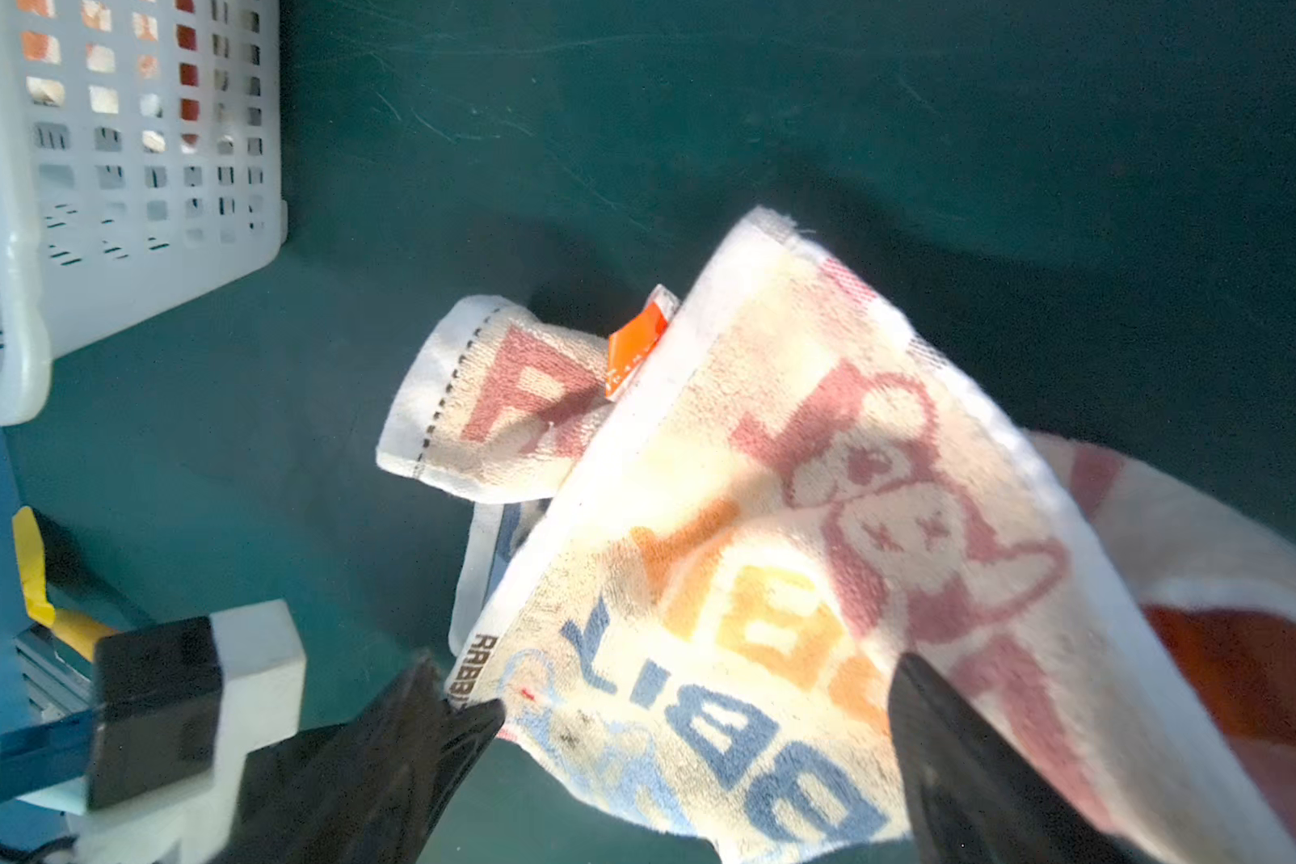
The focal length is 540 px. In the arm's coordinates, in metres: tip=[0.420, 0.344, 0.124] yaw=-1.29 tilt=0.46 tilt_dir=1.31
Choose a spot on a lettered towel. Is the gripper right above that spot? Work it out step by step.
Lettered towel: at (806, 512)
Going straight down, the gripper lands at: (746, 504)
Offset right in the image ≈ 0.018 m
Offset up in the image ≈ 0.002 m
Image right, in the arm's axes = (cos(yaw), sin(yaw)) = (cos(-1.29), sin(-1.29)) = (0.277, -0.961)
Image up, in the arm's axes = (-sin(yaw), cos(yaw)) = (0.961, 0.277)
Move = offset right × image right + offset up × image up = 0.018 × (0.277, -0.961) + 0.002 × (0.961, 0.277) = (0.007, -0.017) m
Goal = tip + move = (0.420, 0.344) + (0.007, -0.017) = (0.427, 0.327) m
Distance to move = √(0.007² + (-0.017)²) = 0.018 m
Lined up (within 0.02 m)? 0.018 < 0.02, so yes
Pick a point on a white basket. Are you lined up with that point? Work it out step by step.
White basket: at (63, 219)
Going straight down, the gripper lands at: (746, 504)
Offset right in the image ≈ -0.176 m
Offset up in the image ≈ 0.079 m
Image right, in the arm's axes = (cos(yaw), sin(yaw)) = (cos(-1.29), sin(-1.29)) = (0.277, -0.961)
Image up, in the arm's axes = (-sin(yaw), cos(yaw)) = (0.961, 0.277)
Move = offset right × image right + offset up × image up = -0.176 × (0.277, -0.961) + 0.079 × (0.961, 0.277) = (0.027, 0.191) m
Goal = tip + move = (0.420, 0.344) + (0.027, 0.191) = (0.447, 0.535) m
Distance to move = √(0.027² + 0.191²) = 0.193 m
Lined up (within 0.02 m)? 0.193 ≥ 0.02, so no
